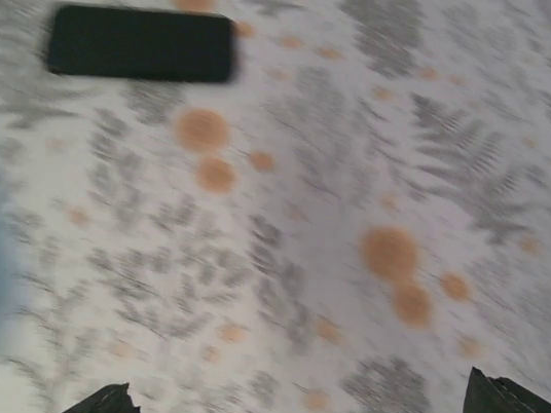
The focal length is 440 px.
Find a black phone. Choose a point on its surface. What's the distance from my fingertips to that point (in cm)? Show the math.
Where the fingertips would meet: at (310, 407), depth ≈ 9.5 cm
Black phone: at (129, 43), depth ≈ 35.4 cm
Ahead = object depth − fingertip depth = 35.4 − 9.5 = 25.9 cm
Right of the fingertips ≈ -14.2 cm
Down from the fingertips ≈ -20.1 cm
Distance = √(ahead² + right² + down²) = √(25.9² + (-14.2)² + (-20.1)²) = 35.7 cm
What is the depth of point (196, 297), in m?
0.292
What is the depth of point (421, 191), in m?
0.359
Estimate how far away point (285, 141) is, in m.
0.354
